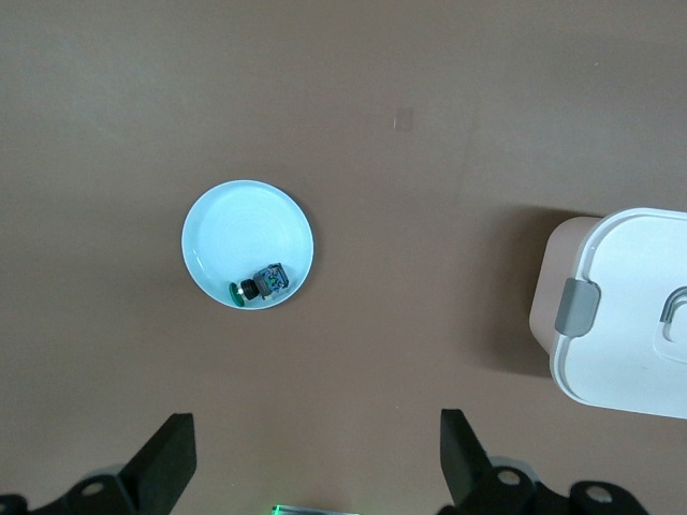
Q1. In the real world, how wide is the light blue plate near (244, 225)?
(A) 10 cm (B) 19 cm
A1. B

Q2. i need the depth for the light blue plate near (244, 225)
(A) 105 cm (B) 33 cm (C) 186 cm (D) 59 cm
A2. D

